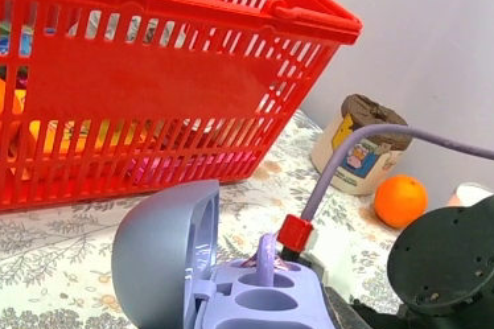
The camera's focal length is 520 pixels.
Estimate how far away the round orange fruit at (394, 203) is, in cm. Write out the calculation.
Physical size ~ 7.7 cm
Endpoints: (377, 215), (422, 185)
Size in pixels = sqrt((422 - 377)**2 + (215 - 185)**2) = 54 px
Distance from the camera = focal length * physical size / size in pixels = 520 * 7.7 / 54 = 74.1 cm
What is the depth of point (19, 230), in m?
0.467
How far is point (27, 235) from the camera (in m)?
0.467
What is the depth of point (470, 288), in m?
0.230
